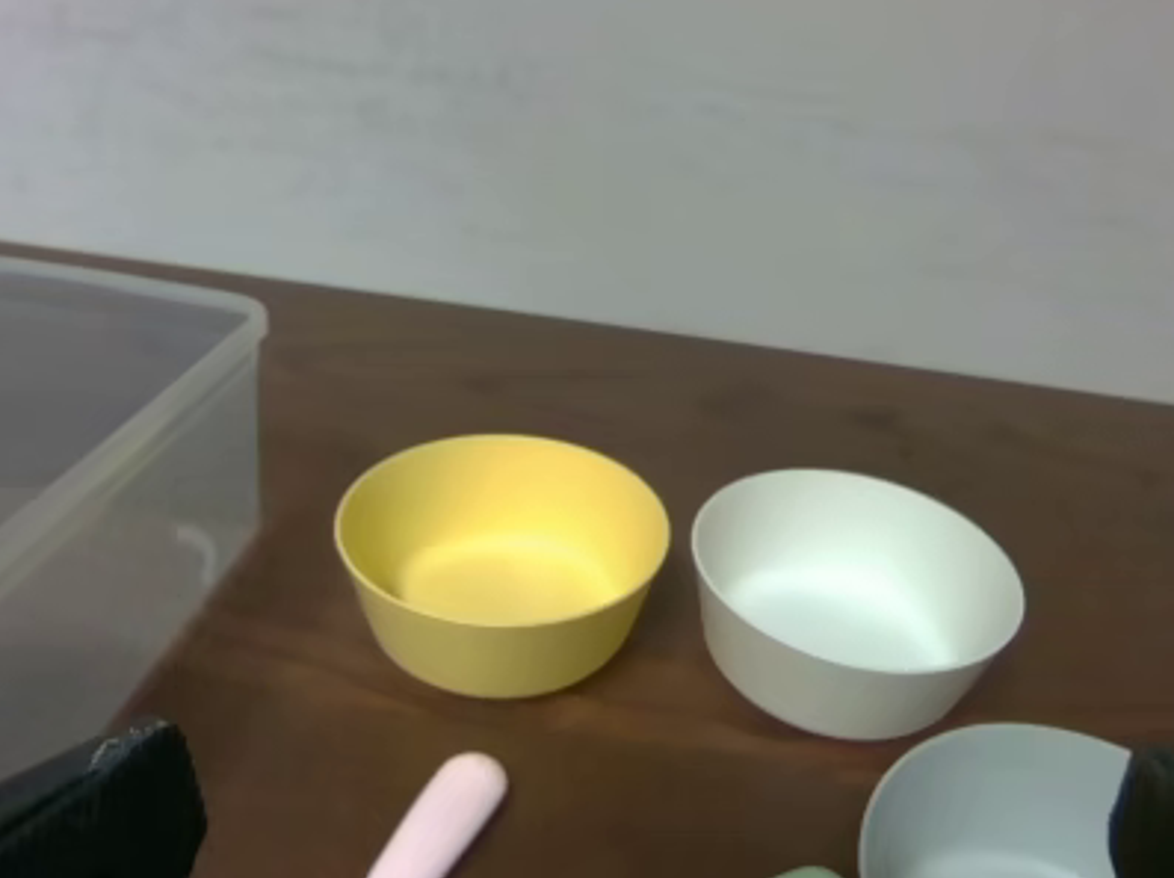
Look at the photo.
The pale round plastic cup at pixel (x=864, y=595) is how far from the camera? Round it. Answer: roughly 38 cm
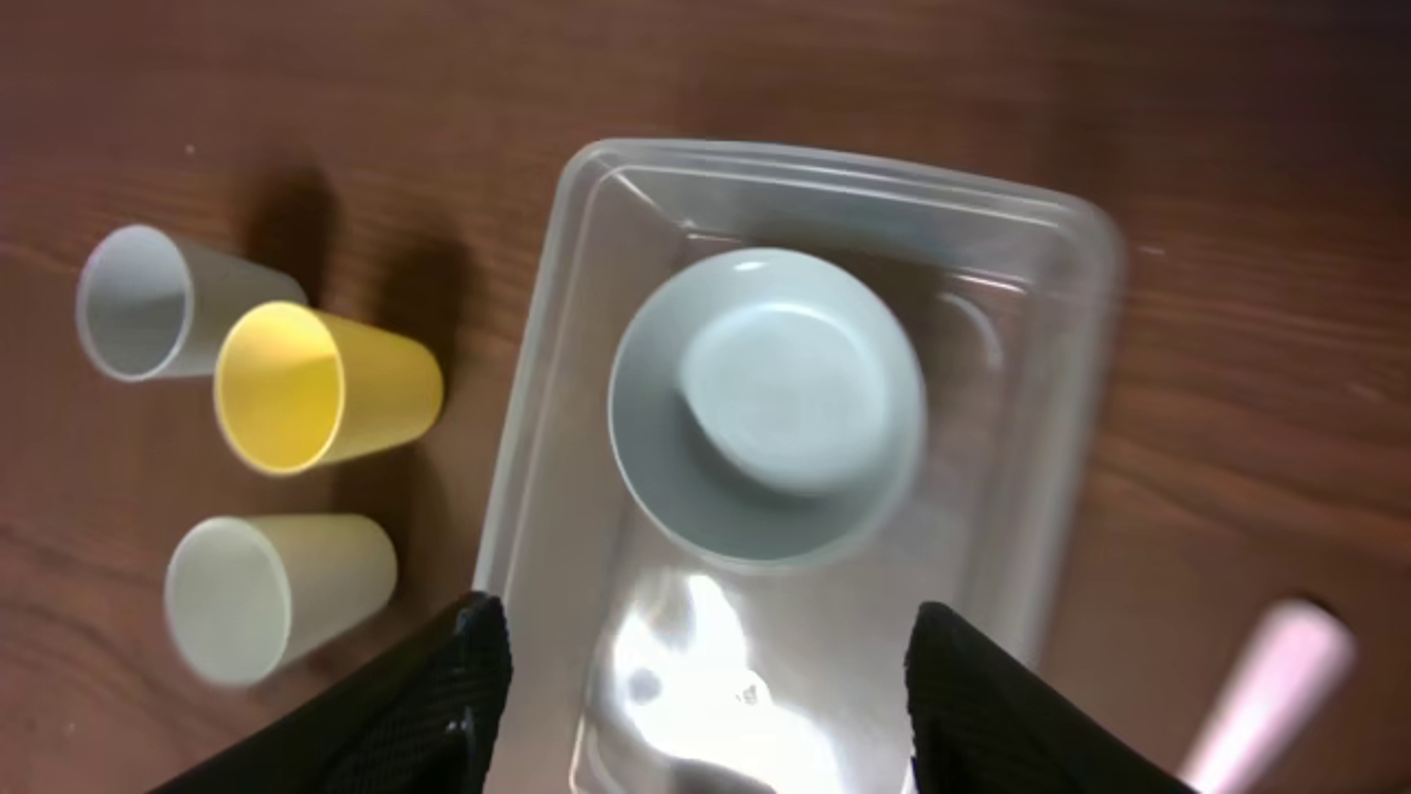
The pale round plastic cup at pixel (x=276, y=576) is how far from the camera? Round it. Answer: roughly 34 cm
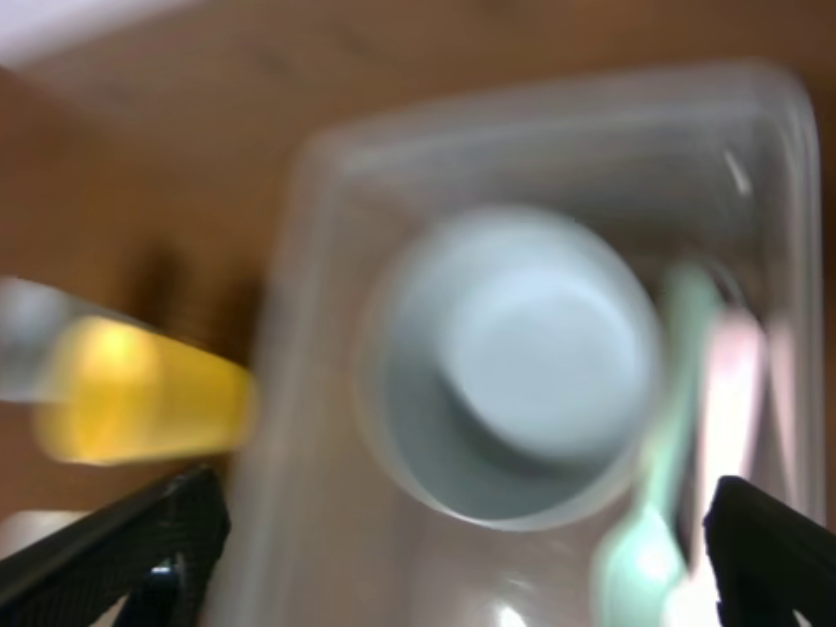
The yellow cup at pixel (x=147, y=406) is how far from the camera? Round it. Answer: roughly 30 cm
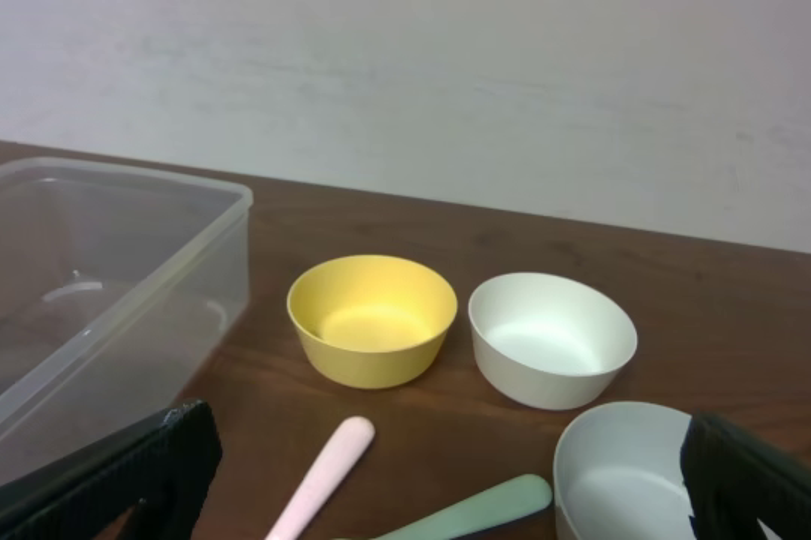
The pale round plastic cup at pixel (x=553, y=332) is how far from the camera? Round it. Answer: roughly 38 cm
